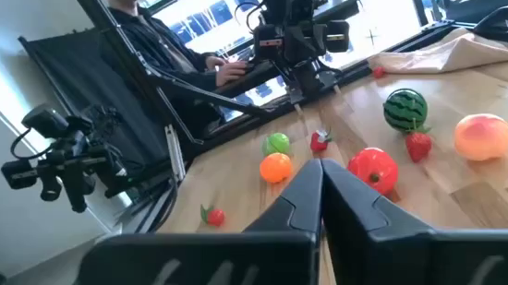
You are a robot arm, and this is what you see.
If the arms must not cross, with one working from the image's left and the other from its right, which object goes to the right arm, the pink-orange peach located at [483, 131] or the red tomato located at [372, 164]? the pink-orange peach
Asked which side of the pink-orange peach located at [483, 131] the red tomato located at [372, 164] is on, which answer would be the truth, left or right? left
